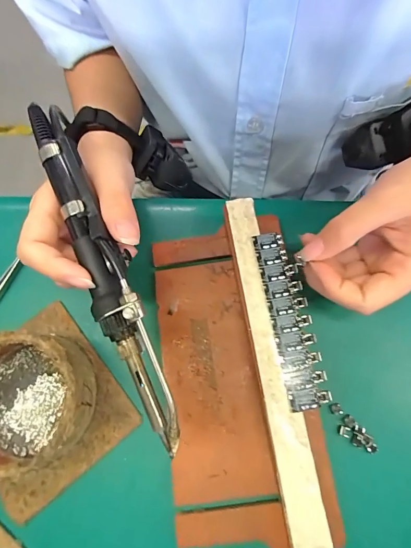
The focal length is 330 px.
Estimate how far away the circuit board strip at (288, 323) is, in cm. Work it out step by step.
Edges: (267, 234), (312, 408)
Actual span across the view ~ 11.0 cm
Span in pixels = sqrt((312 - 267)**2 + (408 - 234)**2) = 180 px
Depth = focal length * actual span / span in pixels = 330 * 11.0 / 180 = 20.2 cm
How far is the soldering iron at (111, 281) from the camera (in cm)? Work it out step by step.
Edges: (51, 105), (169, 455)
Actual span across the view ~ 20.1 cm
Span in pixels = sqrt((169 - 51)**2 + (455 - 105)**2) = 369 px
Depth = focal length * actual span / span in pixels = 330 * 20.1 / 369 = 18.0 cm
